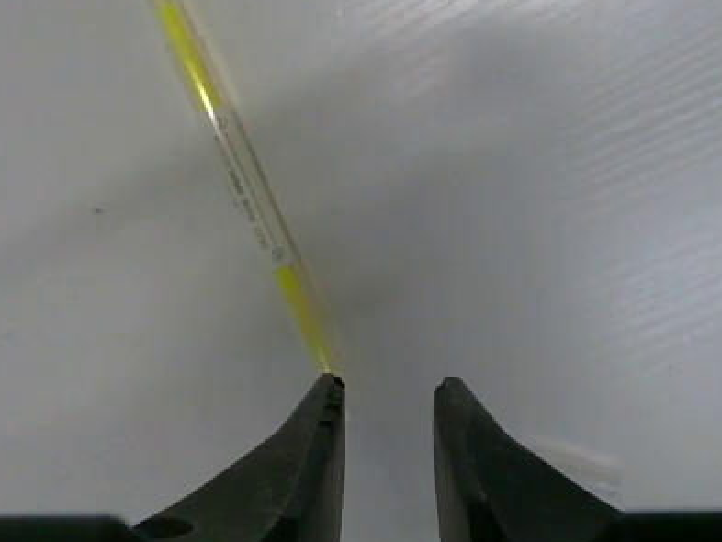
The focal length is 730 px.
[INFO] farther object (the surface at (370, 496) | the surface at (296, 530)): the surface at (370, 496)
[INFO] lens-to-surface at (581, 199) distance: 7.8 in
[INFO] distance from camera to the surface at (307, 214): 8.4 in
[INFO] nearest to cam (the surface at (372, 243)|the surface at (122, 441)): the surface at (372, 243)
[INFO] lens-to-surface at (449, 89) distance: 7.7 in
